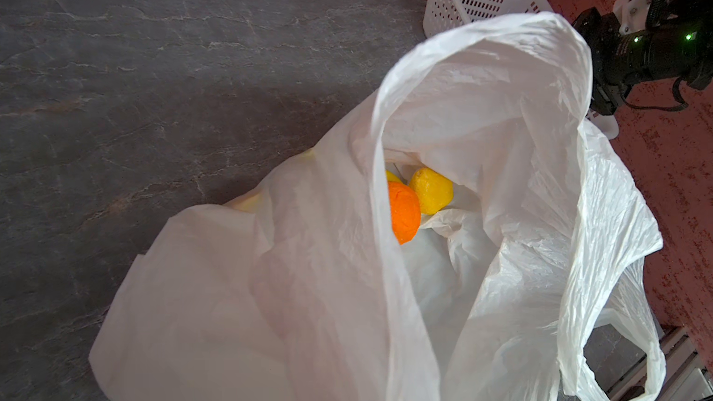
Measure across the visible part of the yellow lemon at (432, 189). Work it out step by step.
Actual size ~ 4.7 cm
Edge pixels: (423, 167), (441, 208)
Size in pixels = sqrt((441 - 423)**2 + (208 - 167)**2) = 45 px
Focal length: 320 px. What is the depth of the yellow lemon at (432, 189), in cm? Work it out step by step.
Depth = focal length * actual size / size in pixels = 320 * 4.7 / 45 = 33.4 cm
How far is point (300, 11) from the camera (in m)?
0.452
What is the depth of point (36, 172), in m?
0.255
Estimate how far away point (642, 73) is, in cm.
38.4
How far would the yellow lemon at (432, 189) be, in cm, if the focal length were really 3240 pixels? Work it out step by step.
Depth = focal length * actual size / size in pixels = 3240 * 4.7 / 45 = 338.4 cm
